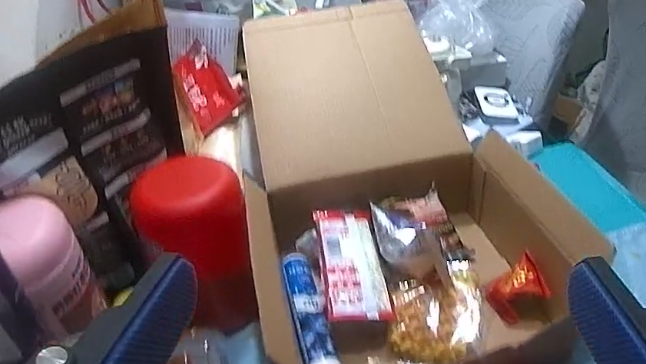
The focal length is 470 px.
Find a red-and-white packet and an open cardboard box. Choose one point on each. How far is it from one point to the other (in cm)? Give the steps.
Red-and-white packet: at (351, 275), depth: about 40.9 cm
Open cardboard box: at (357, 133), depth: about 51.8 cm
Gap in the image plane: about 12.5 cm
Depth gap = 51.8 - 40.9 = 10.9 cm
Straight-line distance = sqrt(gap in the image plane^2 + depth gap^2) = sqrt(12.5^2 + 10.9^2) = 16.6 cm
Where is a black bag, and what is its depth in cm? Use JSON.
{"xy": [73, 141], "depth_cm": 37.1}
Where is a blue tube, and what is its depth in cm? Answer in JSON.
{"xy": [309, 314], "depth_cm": 39.2}
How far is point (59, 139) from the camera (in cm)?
35.9
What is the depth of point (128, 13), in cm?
39.9
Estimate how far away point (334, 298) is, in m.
0.386
